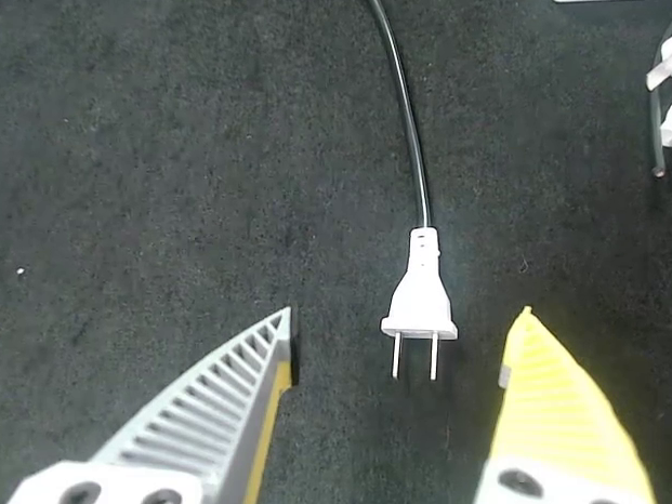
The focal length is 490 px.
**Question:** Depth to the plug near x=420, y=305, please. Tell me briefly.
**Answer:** The camera is separated from the plug near x=420, y=305 by 17 cm.

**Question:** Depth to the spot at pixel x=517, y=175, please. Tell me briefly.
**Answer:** The camera is separated from the spot at pixel x=517, y=175 by 19 cm.

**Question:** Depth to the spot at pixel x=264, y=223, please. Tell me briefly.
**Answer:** The camera is separated from the spot at pixel x=264, y=223 by 19 cm.

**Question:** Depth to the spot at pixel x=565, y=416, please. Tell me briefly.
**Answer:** The camera is separated from the spot at pixel x=565, y=416 by 9 cm.

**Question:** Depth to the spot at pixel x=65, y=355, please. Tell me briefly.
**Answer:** The camera is separated from the spot at pixel x=65, y=355 by 18 cm.

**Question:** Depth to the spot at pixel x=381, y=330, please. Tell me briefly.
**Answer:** The camera is separated from the spot at pixel x=381, y=330 by 18 cm.

